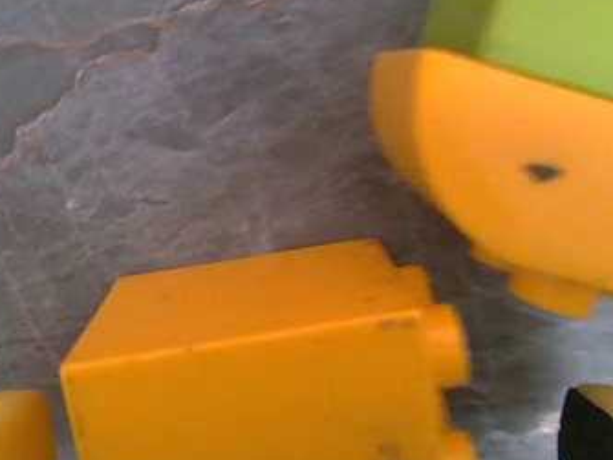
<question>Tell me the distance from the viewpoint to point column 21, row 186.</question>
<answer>About 10.1 cm from the camera.</answer>
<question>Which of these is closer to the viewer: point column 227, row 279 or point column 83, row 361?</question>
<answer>Point column 83, row 361 is nearer the lens.</answer>
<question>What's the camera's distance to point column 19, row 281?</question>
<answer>Looks like 10.5 cm.</answer>
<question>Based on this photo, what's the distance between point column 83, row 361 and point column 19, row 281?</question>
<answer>About 3.4 cm apart.</answer>
